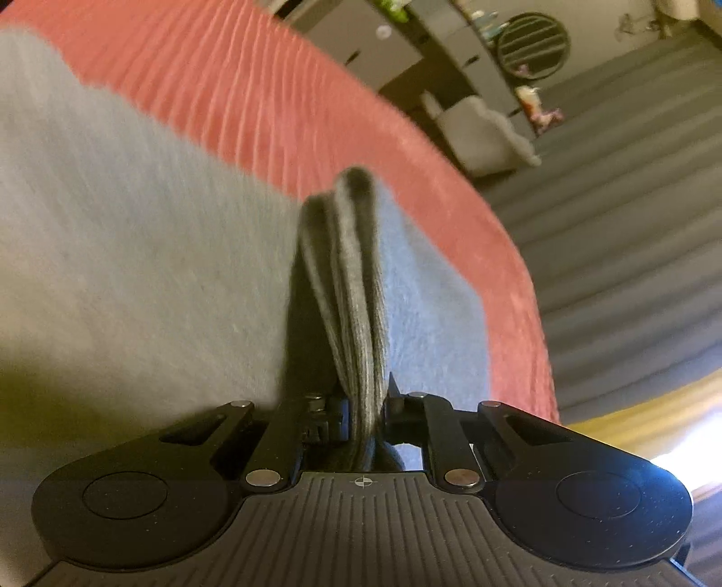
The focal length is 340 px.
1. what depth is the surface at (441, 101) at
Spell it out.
Four feet.
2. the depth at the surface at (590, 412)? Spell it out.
Three feet.
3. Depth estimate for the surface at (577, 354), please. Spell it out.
Four feet.
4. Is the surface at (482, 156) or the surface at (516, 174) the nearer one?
The surface at (482, 156).
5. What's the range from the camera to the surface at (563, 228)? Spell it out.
Four feet.
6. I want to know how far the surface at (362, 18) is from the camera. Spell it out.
Three feet.
